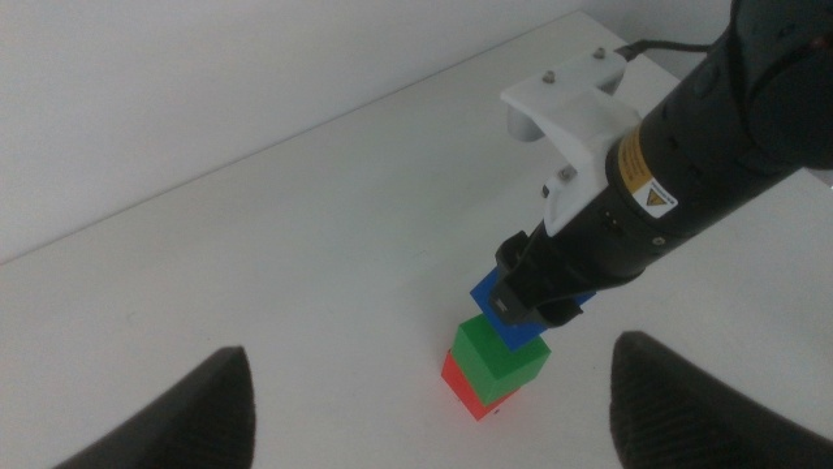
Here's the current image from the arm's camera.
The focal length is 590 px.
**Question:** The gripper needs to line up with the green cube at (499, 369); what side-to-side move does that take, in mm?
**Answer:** Right: 54mm

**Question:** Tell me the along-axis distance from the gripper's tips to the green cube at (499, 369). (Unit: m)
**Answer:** About 0.249m

